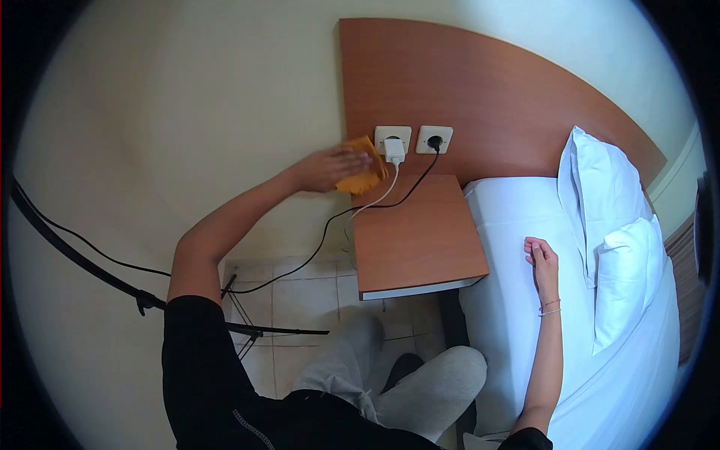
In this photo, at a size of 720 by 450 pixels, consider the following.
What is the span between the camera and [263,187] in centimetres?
43.5

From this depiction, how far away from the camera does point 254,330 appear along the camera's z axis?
767 millimetres

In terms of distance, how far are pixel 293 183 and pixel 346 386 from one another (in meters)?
0.509

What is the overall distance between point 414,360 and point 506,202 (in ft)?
2.158

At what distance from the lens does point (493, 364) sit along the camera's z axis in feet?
1.248

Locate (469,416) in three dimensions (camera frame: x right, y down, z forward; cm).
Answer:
(29.8, 50.9, 42.2)

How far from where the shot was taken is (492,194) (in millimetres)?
541

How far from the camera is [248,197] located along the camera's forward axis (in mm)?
407

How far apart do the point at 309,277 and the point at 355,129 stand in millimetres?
717

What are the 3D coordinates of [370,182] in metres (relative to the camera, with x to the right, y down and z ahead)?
(0.026, -0.119, 0.569)

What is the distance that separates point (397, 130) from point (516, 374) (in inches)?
23.22

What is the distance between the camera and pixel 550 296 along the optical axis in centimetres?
35.4

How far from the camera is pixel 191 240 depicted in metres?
0.289

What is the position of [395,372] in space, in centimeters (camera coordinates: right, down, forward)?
(13.5, 54.0, 75.0)

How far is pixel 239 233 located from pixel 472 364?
53.0 cm

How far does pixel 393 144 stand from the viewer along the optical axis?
45.6 cm

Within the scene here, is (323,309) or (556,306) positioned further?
(323,309)

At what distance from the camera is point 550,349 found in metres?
0.312

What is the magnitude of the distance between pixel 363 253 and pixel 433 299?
46.9cm
